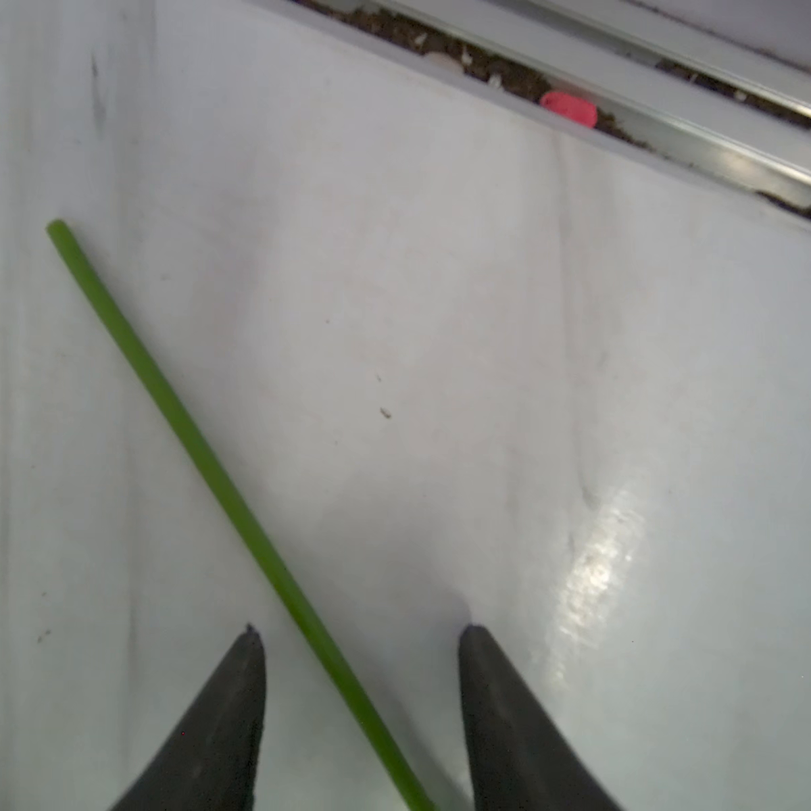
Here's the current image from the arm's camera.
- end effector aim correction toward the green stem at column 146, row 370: 4.9 cm left and 4.6 cm up.
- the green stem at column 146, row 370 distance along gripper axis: 3.2 cm.
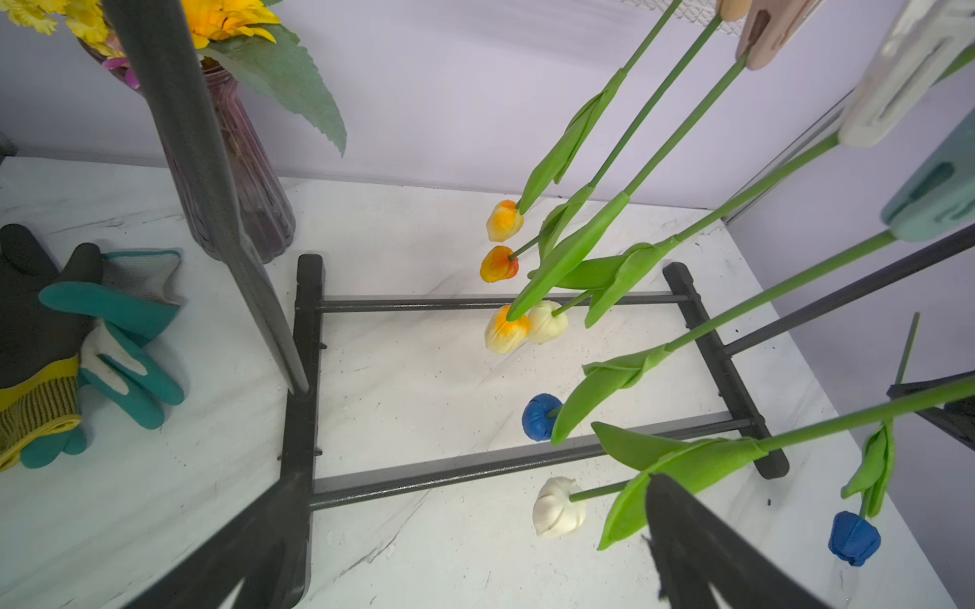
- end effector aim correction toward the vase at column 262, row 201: 22.9 cm left and 1.2 cm up.
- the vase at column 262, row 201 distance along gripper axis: 30.3 cm.
